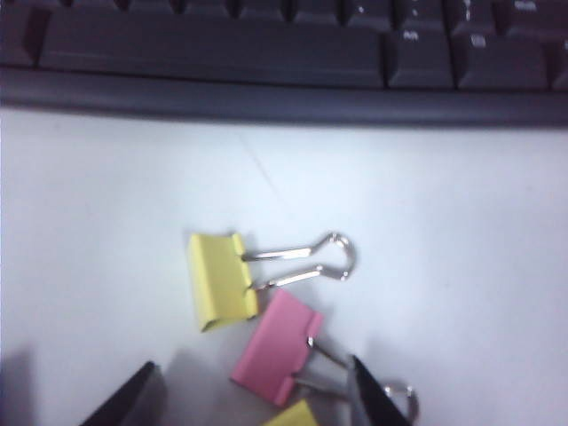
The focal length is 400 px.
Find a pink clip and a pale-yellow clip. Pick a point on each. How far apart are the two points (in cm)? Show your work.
Pink clip: at (276, 346), depth ≈ 8.9 cm
Pale-yellow clip: at (222, 279), depth ≈ 9.5 cm
Gap across the image ≈ 1.9 cm
Depth gap = 9.5 − 8.9 = 0.6 cm
Total distance = √(gap across the image² + depth gap²) = √(1.9² + 0.6²) = 2.0 cm
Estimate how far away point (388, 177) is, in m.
0.117
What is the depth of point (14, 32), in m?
0.111
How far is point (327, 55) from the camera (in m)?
0.116
